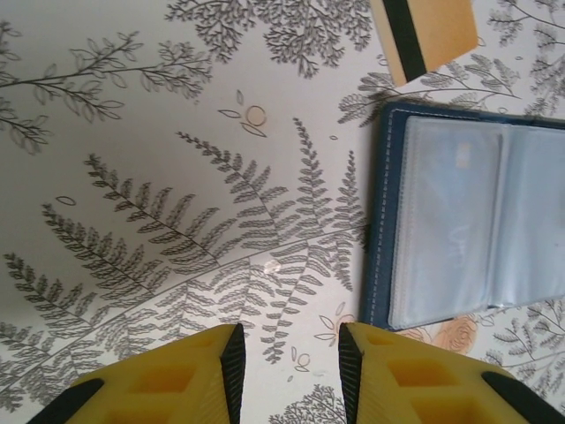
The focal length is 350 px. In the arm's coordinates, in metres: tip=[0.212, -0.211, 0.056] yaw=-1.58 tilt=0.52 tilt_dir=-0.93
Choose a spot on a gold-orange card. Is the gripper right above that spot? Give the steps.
Gold-orange card: at (425, 34)
Spot straight below the gripper: (243, 286)
Offset right in the image ≈ 0.084 m
Offset up in the image ≈ 0.101 m
Image right, in the arm's axes = (cos(yaw), sin(yaw)) = (cos(-1.58), sin(-1.58)) = (-0.009, -1.000)
Image up, in the arm's axes = (-sin(yaw), cos(yaw)) = (1.000, -0.009)
Move = offset right · image right + offset up · image up = 0.084 · (-0.009, -1.000) + 0.101 · (1.000, -0.009) = (0.100, -0.085) m
Goal = tip + move = (0.212, -0.211) + (0.100, -0.085) = (0.312, -0.296) m
Length of the move = √(0.100² + (-0.085)²) = 0.131 m
Lined up (within 0.02 m)? 0.131 ≥ 0.02, so no
